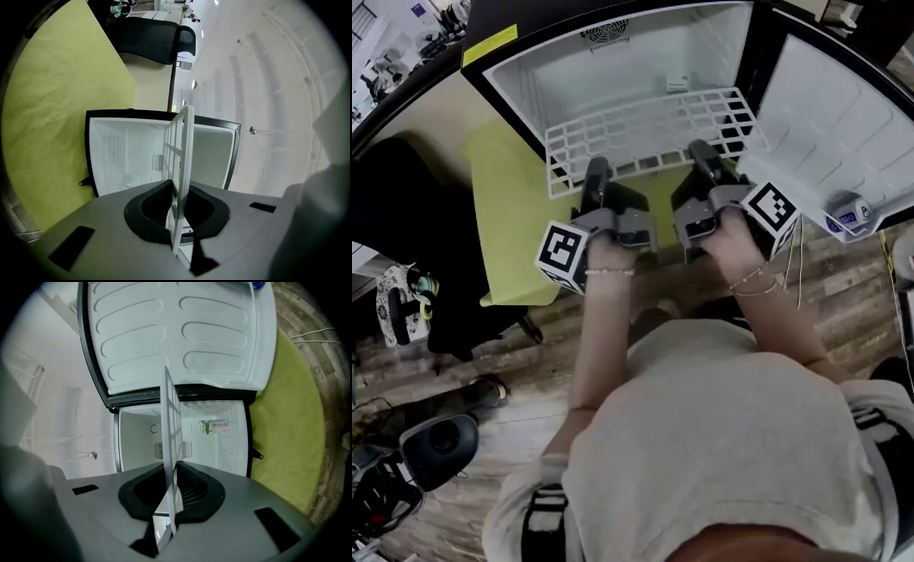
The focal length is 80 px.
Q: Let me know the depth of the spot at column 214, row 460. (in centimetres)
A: roughly 40.2 cm
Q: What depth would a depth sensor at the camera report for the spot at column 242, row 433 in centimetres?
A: roughly 23.7 cm
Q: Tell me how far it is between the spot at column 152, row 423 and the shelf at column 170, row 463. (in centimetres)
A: roughly 37.7 cm
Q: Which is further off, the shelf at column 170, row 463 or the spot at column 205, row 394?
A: the spot at column 205, row 394
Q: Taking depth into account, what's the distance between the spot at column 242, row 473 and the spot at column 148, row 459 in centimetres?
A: roughly 43.8 cm
